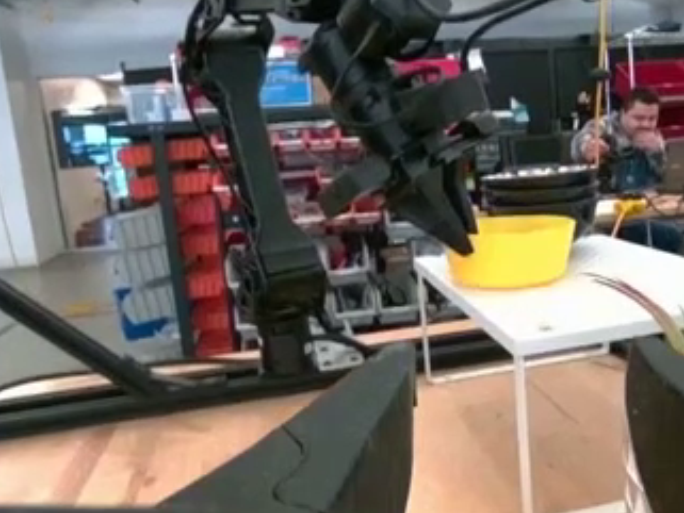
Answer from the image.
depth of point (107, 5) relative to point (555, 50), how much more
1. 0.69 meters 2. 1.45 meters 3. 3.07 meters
1.
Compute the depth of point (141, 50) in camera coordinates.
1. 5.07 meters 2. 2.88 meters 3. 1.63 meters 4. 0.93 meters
1.
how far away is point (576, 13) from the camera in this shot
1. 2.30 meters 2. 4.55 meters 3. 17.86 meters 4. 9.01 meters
2.
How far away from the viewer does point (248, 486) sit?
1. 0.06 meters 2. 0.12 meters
1.
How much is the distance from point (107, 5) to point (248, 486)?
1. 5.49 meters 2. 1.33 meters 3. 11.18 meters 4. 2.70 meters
1.
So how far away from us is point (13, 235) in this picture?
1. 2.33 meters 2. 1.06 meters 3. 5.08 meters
3.
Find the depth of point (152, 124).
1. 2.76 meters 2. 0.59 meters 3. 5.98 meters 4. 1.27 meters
1.
